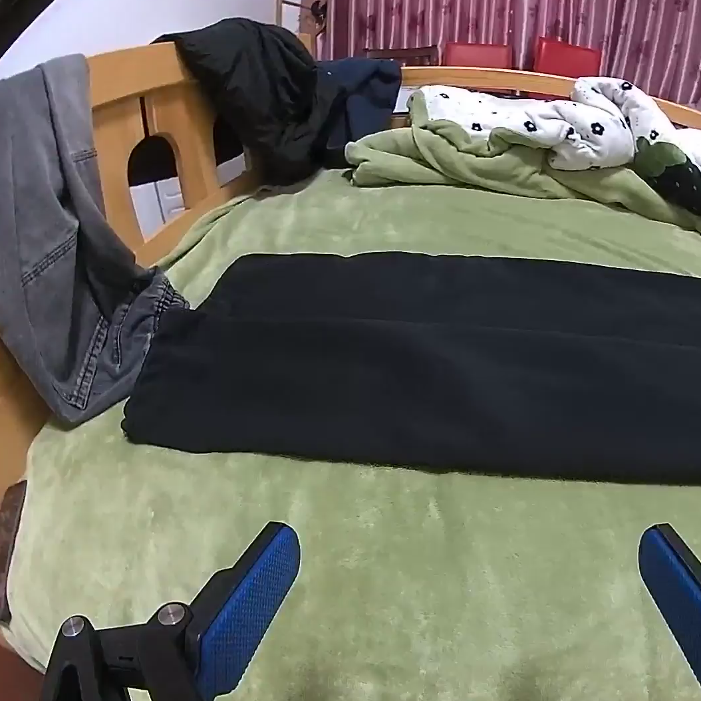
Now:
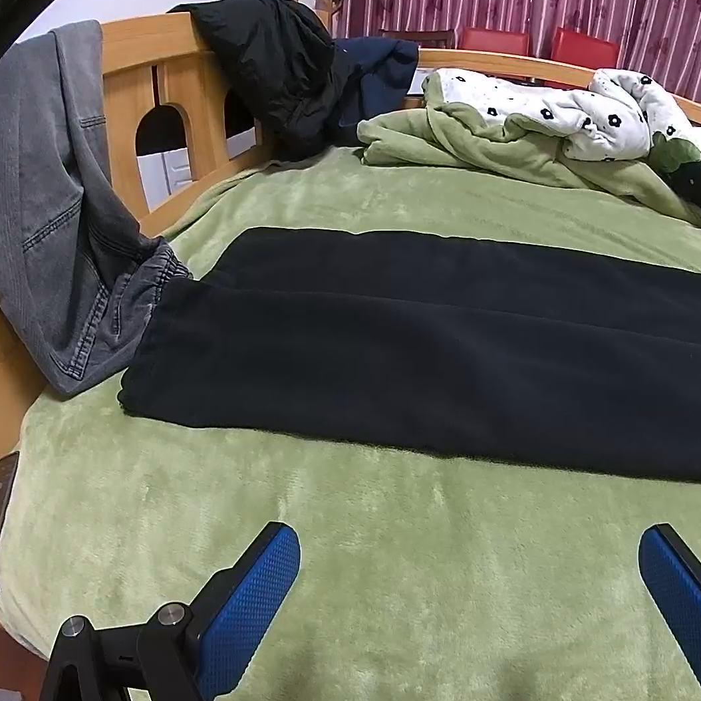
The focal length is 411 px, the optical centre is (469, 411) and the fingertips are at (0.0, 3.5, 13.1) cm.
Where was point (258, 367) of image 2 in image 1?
[254, 392]
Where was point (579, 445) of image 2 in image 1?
[570, 453]
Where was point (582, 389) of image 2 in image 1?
[570, 398]
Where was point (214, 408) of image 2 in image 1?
[213, 432]
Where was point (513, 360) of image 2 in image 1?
[500, 374]
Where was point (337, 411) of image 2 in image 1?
[332, 433]
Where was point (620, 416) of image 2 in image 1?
[610, 423]
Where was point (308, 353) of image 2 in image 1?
[302, 377]
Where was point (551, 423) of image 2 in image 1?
[540, 434]
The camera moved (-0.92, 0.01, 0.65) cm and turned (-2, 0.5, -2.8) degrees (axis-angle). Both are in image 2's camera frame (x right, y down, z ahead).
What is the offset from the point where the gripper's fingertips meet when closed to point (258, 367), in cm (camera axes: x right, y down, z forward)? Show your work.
In image 1: (254, 392)
Lens distortion: too large to triangulate
Depth ≈ 29.5 cm
Right of the camera ≈ -16.9 cm
Down from the camera ≈ -3.5 cm
Offset = (right, down, depth) - fingertips = (-16.9, -3.5, 29.5) - (0.0, 3.5, 13.1) = (-16.9, -7.0, 16.4) cm
If I closed now, would that point be between the fingertips? no
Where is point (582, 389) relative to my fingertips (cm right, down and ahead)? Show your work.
In image 1: (570, 398)
Lens distortion: small
With the camera's turn undone = (570, 398) rotated by (2, -0.5, 2.8) degrees = (567, 389)
Parallax in x = 567 - 582 = -15 px
Pixels from centre = 567 - 469 = 98 px
Depth = (focal length · move right - pixels from centre · move ahead) / parallax = (411 · (-0.92) - 98 · 0.65) / (-15) = (-378.12 - 63.7) / (-15) = -441.82 / (-15) = 29.5 cm
Right of the camera ≈ 8.3 cm
Down from the camera ≈ -1.6 cm
Offset = (right, down, depth) - fingertips = (8.3, -1.6, 29.5) - (0.0, 3.5, 13.1) = (8.3, -5.1, 16.4) cm
If I closed now, would that point be between the fingertips? no
